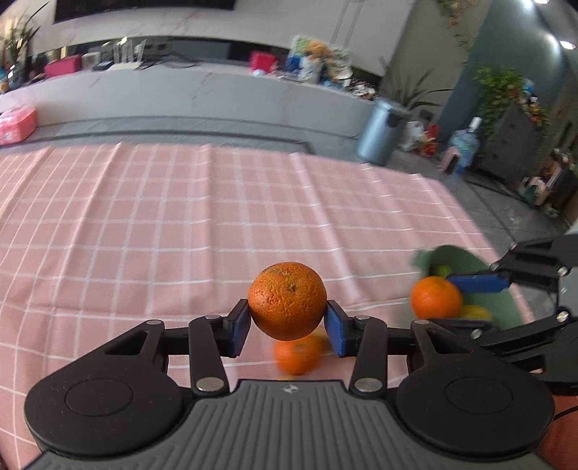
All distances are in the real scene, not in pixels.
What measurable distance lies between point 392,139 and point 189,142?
1.15 m

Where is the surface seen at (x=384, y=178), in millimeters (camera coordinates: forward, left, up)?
(562, -207, 142)

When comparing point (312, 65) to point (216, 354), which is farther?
point (312, 65)

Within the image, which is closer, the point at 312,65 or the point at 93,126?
the point at 93,126

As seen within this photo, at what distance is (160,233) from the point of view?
30.1cm

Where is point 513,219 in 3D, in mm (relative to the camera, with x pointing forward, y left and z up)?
(1914, -2128, 213)

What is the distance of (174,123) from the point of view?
4.305ft

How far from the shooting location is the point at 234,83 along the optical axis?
1320mm

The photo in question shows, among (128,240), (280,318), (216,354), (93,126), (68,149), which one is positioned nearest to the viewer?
(216,354)

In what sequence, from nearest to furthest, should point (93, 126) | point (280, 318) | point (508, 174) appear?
point (280, 318) < point (93, 126) < point (508, 174)

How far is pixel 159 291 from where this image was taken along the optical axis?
0.823ft

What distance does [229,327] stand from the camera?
0.10 m

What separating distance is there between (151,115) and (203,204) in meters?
1.36

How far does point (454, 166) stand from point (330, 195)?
1.93m

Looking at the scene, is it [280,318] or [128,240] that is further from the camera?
[128,240]

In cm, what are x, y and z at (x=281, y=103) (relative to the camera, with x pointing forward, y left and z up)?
(148.4, 5.5, 83.7)

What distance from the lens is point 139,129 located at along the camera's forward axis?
119.7 cm

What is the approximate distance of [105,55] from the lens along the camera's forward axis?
106.6cm

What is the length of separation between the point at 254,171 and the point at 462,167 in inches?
90.26

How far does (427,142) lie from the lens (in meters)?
1.95

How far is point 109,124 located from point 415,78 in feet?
7.23

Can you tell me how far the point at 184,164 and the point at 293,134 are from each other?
126.7cm

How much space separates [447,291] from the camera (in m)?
0.17
